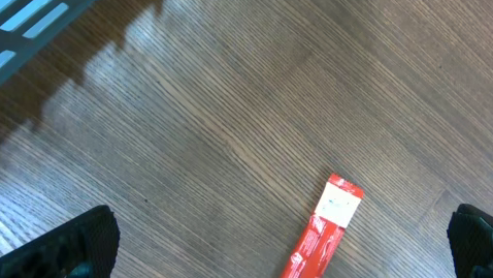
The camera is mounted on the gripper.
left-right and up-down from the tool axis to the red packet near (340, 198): 4.4 cm to the right; 10.6 cm down
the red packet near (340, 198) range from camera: 25.9 cm
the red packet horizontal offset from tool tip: 4.4 cm to the right
